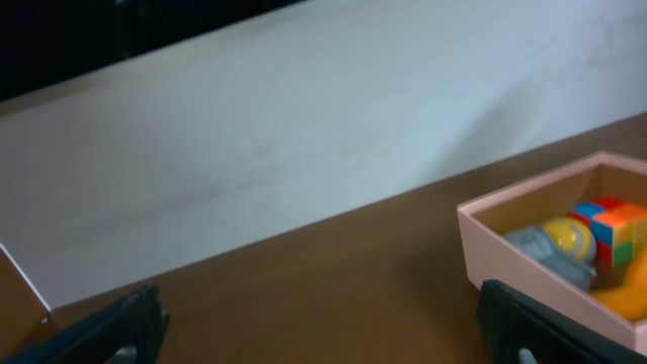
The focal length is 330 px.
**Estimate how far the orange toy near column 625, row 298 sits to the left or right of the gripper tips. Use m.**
right by 0.236

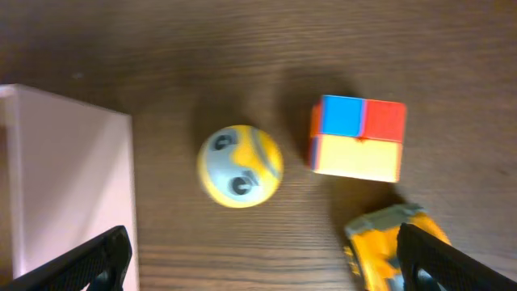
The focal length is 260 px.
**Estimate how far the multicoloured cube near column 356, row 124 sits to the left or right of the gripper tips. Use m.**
right by 0.063

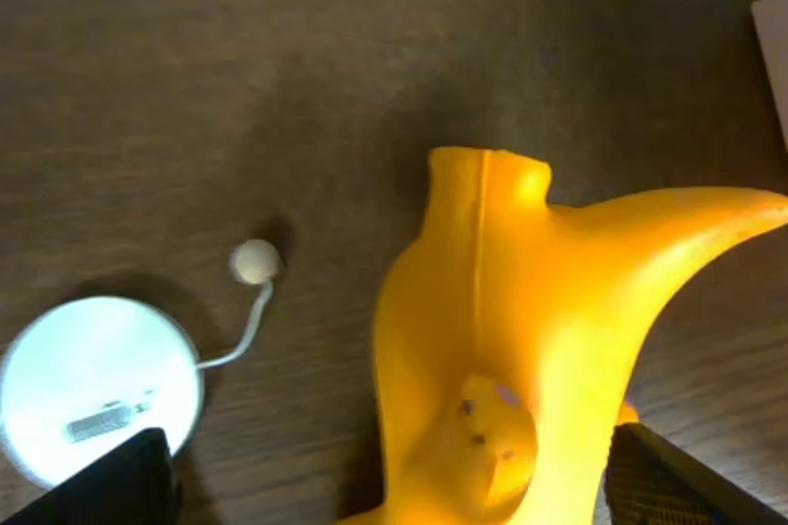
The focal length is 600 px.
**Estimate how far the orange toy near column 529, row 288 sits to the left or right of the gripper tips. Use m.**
right by 0.026

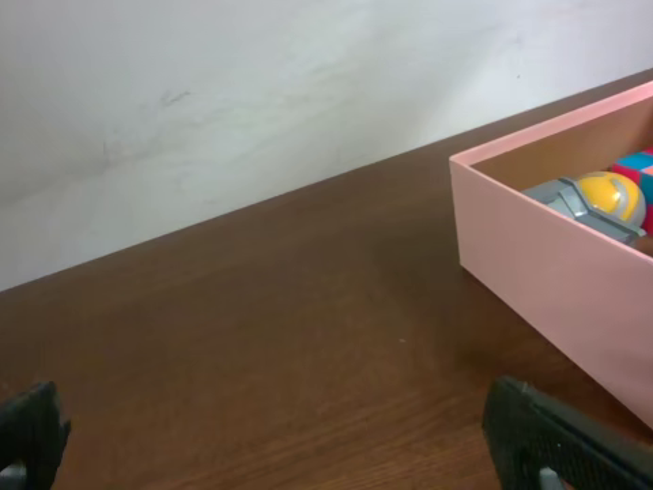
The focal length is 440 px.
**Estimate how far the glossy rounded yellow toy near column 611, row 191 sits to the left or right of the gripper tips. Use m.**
right by 0.241

